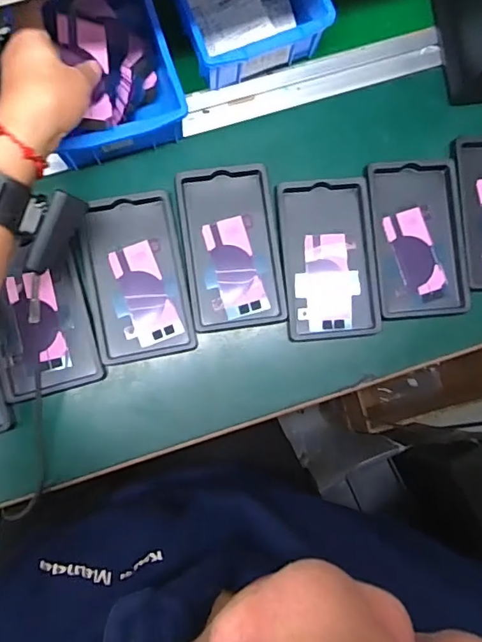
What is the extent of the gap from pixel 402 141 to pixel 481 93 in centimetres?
8.5

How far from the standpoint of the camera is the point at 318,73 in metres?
0.53

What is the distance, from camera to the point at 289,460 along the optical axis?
0.67 meters

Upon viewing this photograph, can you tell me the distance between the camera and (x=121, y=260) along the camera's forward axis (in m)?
0.50

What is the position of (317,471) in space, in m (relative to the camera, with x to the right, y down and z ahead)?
(0.133, 0.260, 0.868)

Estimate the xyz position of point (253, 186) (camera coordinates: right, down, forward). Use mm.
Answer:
(13, -137, 512)

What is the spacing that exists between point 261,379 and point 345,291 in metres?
0.12

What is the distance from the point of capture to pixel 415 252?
1.707ft

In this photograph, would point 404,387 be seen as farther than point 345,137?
Yes

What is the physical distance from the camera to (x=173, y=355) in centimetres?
49.5

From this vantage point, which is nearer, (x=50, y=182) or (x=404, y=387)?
(x=50, y=182)

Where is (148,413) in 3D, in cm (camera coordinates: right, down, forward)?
(-9.0, 9.1, 49.2)

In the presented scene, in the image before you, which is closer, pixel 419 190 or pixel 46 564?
pixel 46 564

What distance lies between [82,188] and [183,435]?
0.26 meters

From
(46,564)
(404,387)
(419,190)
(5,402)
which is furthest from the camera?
(404,387)

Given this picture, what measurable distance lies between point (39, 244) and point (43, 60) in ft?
0.44

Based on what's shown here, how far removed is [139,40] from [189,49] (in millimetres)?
49

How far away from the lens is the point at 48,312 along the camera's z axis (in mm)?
484

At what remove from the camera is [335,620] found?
0.09 metres

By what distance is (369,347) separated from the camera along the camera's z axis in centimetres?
51.2

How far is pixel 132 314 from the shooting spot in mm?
493

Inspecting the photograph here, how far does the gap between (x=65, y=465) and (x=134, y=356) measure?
4.73 inches

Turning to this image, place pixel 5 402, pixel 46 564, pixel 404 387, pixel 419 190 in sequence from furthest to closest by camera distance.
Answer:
pixel 404 387 → pixel 419 190 → pixel 5 402 → pixel 46 564
